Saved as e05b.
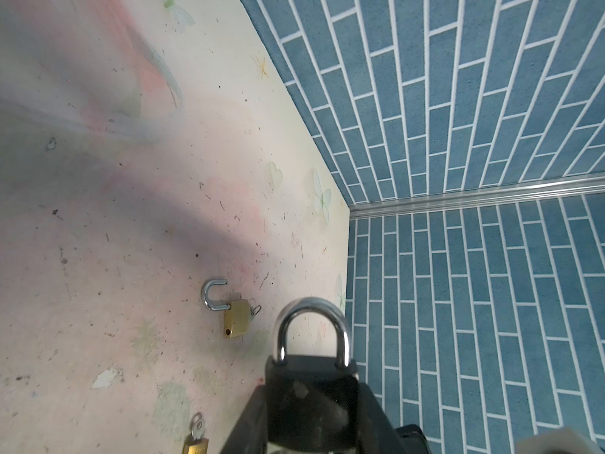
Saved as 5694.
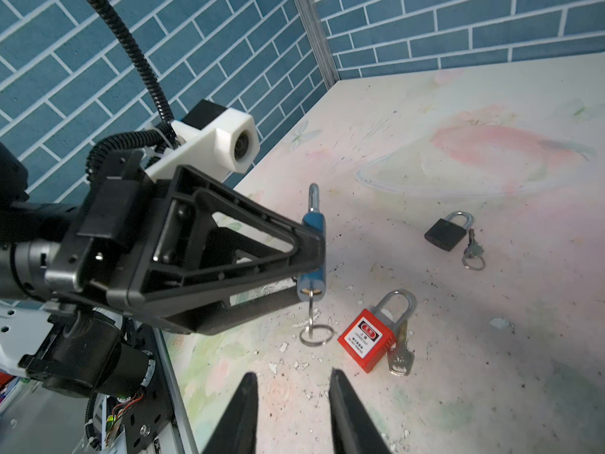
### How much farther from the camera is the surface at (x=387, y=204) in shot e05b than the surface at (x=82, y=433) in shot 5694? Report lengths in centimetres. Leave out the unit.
38

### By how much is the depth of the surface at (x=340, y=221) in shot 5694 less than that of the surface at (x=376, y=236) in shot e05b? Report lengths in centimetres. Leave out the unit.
35

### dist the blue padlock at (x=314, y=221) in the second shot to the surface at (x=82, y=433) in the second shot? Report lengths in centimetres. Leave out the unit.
53

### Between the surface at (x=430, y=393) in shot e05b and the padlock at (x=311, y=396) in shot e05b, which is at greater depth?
surface at (x=430, y=393) in shot e05b

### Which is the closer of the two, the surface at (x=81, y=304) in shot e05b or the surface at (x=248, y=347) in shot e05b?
surface at (x=81, y=304) in shot e05b

